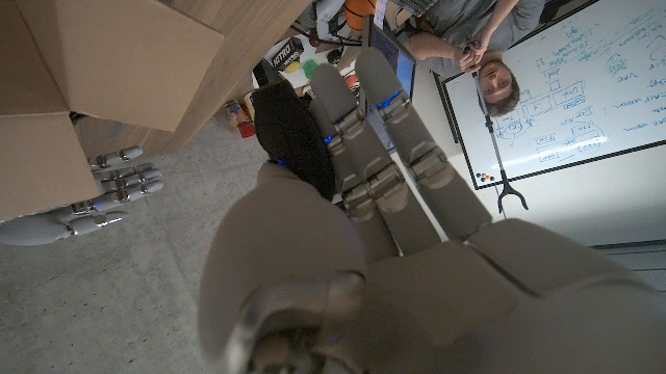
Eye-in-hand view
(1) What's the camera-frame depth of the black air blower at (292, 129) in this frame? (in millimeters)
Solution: 102 mm
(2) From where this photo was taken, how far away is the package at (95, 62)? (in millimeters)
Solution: 224 mm
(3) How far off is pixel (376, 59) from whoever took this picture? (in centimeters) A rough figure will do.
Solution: 11 cm
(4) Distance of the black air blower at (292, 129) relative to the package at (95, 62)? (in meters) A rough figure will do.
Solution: 0.26 m
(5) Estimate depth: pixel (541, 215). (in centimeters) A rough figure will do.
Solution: 171 cm
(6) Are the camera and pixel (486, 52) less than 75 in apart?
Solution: Yep
